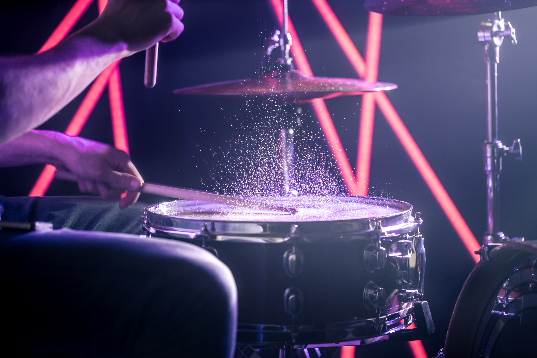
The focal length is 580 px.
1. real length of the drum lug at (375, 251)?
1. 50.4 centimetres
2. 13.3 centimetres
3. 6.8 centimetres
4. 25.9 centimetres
3.
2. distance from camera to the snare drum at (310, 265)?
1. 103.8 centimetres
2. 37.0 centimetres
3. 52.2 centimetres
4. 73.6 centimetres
4.
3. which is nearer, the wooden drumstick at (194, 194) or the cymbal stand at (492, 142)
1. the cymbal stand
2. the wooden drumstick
2.
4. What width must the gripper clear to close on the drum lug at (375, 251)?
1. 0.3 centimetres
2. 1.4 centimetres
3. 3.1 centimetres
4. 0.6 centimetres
3.
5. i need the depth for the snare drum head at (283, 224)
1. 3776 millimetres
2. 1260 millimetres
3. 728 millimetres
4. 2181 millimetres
3.
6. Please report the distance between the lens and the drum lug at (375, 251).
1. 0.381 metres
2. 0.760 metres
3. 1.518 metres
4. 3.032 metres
2.
